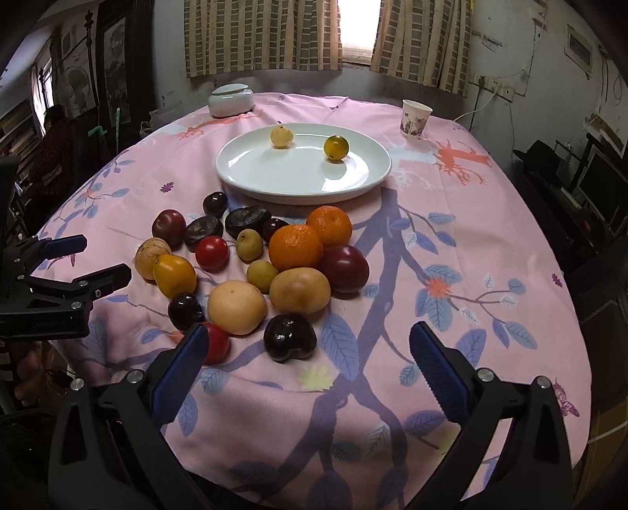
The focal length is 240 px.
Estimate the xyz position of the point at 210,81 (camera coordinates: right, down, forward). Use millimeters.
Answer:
(-618, -1080, 1103)

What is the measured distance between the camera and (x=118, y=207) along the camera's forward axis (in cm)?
29.2

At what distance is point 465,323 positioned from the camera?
175 mm

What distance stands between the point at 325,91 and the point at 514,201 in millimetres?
1104

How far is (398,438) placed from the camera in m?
0.107

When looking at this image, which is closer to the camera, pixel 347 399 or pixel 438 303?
pixel 347 399

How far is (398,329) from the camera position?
18.0 cm

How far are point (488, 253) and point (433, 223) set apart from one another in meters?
0.080

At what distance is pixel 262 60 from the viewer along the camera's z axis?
0.890m

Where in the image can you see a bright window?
[359,29]

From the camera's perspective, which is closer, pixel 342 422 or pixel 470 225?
pixel 342 422

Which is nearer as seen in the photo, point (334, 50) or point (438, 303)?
point (438, 303)

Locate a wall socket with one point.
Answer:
(496,87)

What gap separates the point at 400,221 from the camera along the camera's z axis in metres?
0.266

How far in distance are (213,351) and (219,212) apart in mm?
170

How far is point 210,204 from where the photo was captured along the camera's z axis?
260mm

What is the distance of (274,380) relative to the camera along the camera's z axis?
0.484 feet

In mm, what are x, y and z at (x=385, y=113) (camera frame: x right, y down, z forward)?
(218, -417, 592)

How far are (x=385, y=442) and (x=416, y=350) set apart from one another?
0.067 meters
